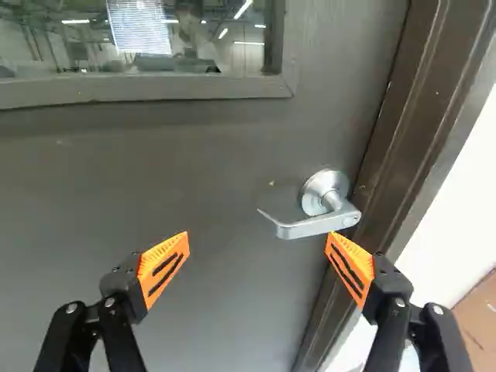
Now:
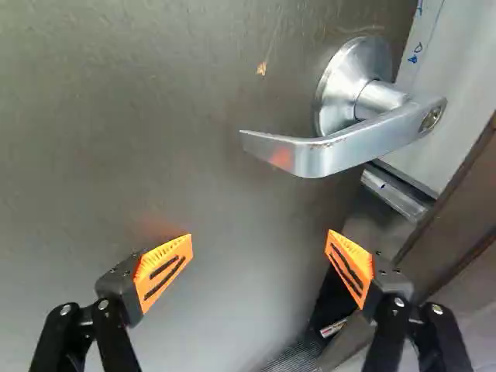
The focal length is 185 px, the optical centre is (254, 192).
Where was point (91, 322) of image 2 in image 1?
on the gripper
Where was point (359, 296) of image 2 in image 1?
on the gripper
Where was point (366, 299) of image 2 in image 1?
on the gripper
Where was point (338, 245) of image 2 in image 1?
on the gripper
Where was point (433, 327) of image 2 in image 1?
on the gripper
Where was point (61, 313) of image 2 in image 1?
on the gripper
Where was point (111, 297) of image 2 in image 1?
on the gripper
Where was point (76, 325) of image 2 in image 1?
on the gripper
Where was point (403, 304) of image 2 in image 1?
on the gripper
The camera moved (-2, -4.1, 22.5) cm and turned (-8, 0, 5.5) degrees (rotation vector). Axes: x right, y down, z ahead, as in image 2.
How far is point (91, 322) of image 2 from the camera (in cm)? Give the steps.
In image 1: it moves with the camera, so can't triangulate
Depth ≈ 9.8 cm
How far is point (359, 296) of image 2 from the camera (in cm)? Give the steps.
In image 1: it moves with the camera, so can't triangulate
Depth ≈ 12.5 cm
